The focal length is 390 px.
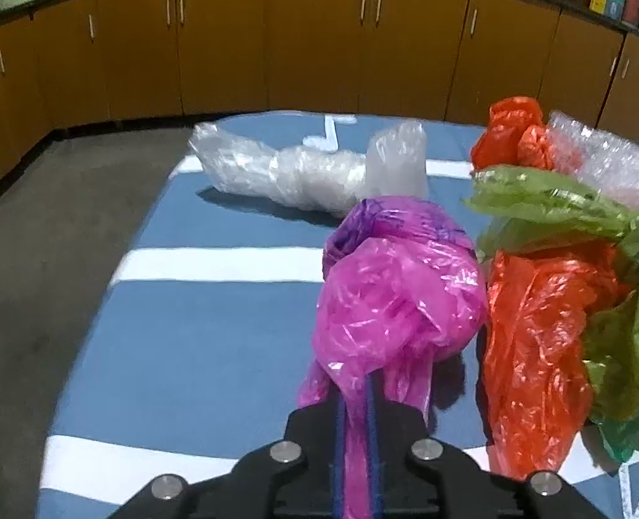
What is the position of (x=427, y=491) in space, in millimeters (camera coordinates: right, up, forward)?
(21, -46, 64)

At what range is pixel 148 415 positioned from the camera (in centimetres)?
15.2

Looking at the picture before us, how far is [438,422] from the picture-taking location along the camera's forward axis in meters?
0.154

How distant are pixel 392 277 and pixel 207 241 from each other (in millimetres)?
150

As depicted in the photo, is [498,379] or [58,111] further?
[58,111]

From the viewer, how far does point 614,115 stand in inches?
54.95

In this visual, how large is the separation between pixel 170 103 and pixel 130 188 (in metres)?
0.497

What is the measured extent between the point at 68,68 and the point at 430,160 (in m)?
1.786

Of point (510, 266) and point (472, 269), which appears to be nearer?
point (472, 269)

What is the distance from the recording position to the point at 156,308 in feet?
0.654

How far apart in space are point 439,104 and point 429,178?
139.8 centimetres

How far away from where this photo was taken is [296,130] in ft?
1.231

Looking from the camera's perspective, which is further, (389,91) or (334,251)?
(389,91)

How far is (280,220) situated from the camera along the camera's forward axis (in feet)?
0.847

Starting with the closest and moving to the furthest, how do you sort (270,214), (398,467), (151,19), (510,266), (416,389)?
1. (398,467)
2. (416,389)
3. (510,266)
4. (270,214)
5. (151,19)

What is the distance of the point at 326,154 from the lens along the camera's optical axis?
0.810ft

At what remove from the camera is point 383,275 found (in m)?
0.130

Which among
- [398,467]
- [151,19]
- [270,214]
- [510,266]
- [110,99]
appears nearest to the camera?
[398,467]

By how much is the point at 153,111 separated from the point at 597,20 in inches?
79.05

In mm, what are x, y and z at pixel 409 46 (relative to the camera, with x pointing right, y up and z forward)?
(335, 853, 1334)

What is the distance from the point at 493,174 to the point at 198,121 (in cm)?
167.2

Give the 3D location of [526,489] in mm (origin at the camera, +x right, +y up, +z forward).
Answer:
(41, -46, 59)

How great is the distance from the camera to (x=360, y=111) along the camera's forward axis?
1.545 metres
